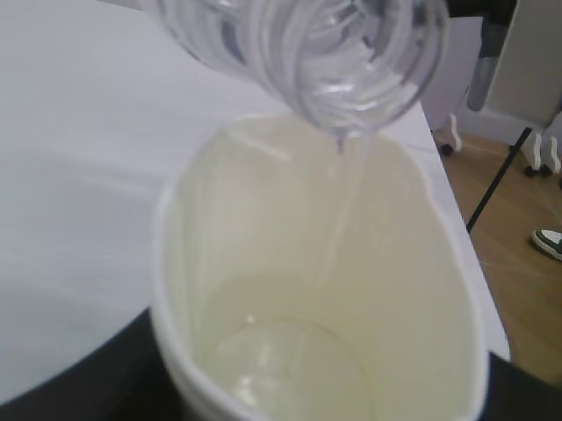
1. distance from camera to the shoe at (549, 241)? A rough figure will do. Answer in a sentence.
Along the camera's viewing axis, the shoe at (549, 241) is 1525 millimetres out.
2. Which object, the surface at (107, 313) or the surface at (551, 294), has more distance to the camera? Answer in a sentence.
From the camera's viewpoint, the farther of the surface at (107, 313) and the surface at (551, 294) is the surface at (551, 294).
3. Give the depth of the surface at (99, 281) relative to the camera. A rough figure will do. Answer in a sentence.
Looking through the camera, the surface at (99, 281) is about 214 millimetres away.
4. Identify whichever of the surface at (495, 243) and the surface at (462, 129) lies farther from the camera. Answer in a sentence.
Comparing how far the surface at (495, 243) and the surface at (462, 129) are from the camera, the farther is the surface at (462, 129).
